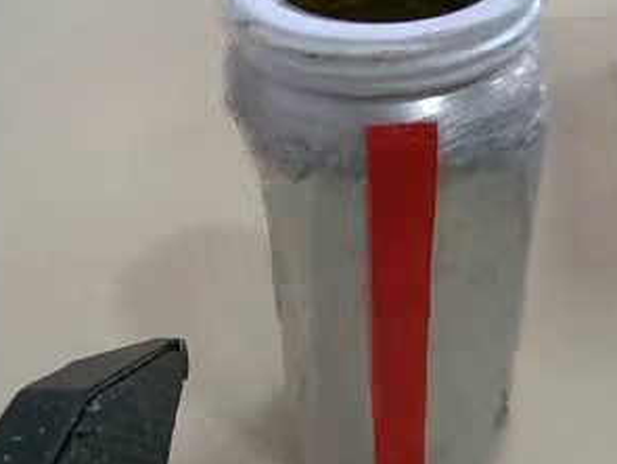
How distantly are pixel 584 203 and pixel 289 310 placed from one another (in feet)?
0.406

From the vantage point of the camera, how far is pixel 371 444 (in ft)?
0.499

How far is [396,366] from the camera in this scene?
0.449ft

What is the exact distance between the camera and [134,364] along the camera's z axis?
0.302 ft

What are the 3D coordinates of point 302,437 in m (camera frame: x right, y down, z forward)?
(-0.001, 0.043, 0.171)

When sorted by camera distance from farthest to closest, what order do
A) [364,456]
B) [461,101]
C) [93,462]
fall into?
[364,456], [461,101], [93,462]

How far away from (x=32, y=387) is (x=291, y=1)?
7.6cm

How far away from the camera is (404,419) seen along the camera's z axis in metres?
0.145

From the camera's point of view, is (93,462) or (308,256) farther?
(308,256)

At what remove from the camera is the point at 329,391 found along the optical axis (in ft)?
0.483

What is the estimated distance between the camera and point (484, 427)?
0.157 m

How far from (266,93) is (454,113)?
0.026m

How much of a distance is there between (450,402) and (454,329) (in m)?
0.018

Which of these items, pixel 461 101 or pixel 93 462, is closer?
pixel 93 462

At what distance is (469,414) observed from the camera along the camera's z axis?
15.0 centimetres

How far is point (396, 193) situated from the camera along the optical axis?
11.6 cm

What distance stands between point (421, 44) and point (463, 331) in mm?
50

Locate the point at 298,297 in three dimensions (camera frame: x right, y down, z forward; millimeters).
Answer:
(-2, 11, 139)

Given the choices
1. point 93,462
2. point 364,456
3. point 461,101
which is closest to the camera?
point 93,462

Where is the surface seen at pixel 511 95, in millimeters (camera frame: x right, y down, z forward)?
(29, -20, 118)

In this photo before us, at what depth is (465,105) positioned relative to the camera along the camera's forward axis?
0.376 feet
